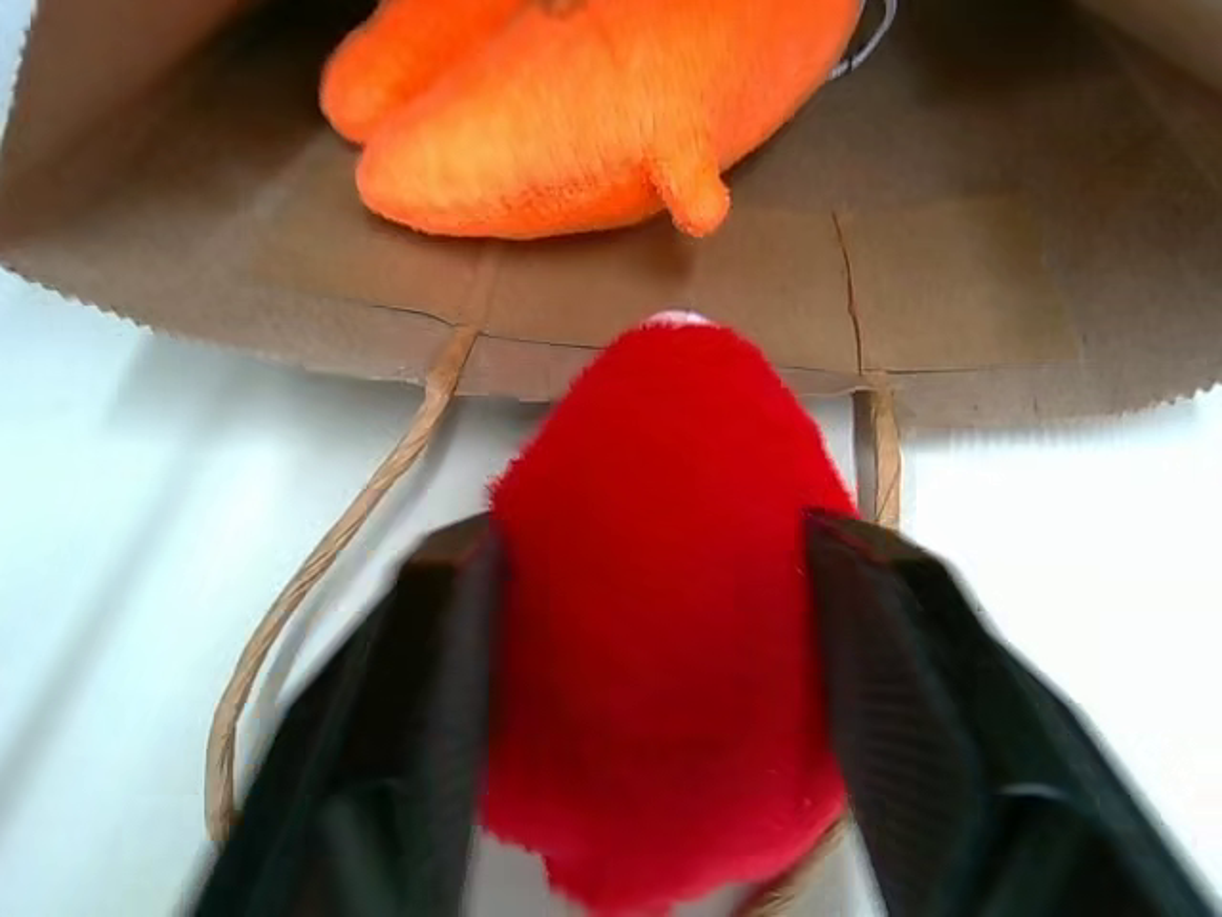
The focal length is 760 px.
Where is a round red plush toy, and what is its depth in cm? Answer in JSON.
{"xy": [663, 768], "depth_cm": 8.6}
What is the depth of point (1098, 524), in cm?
14.2
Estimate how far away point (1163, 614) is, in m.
0.14
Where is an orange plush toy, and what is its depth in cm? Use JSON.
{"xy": [510, 119], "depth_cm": 13.2}
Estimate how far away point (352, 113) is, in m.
0.15
